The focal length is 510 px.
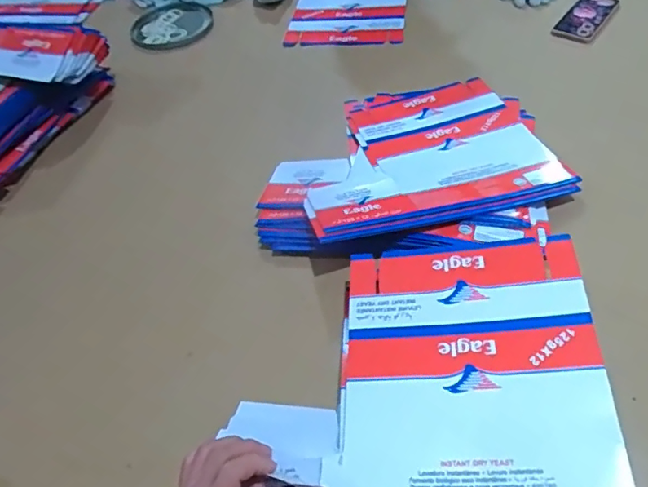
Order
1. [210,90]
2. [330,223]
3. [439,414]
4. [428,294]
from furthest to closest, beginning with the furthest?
[210,90], [330,223], [428,294], [439,414]

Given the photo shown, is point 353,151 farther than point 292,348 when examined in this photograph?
Yes

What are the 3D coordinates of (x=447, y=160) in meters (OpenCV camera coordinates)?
(0.176, -0.118, 0.695)

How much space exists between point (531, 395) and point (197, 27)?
3.101ft

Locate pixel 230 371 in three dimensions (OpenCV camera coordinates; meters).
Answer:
(-0.106, 0.147, 0.612)

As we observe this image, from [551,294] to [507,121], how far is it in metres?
0.350

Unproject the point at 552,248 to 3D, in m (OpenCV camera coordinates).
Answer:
(0.242, 0.005, 0.517)

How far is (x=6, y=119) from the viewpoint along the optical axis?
77.7 centimetres

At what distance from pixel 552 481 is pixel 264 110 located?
0.756m

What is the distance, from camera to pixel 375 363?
19.75 inches

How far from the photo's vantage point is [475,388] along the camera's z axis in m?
0.468

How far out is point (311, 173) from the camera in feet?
2.384

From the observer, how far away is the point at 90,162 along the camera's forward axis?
0.763m

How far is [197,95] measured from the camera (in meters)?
0.874

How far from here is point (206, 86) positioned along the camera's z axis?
2.895ft

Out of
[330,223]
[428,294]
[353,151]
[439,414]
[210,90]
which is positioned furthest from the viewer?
[210,90]

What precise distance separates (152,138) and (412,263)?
0.496m

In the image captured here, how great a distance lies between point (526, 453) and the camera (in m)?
0.428

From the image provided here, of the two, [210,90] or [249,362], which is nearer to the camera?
[249,362]

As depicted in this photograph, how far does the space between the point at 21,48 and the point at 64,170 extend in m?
0.213

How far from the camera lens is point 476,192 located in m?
0.634

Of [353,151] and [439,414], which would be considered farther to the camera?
[353,151]

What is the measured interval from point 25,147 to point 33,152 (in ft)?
0.043
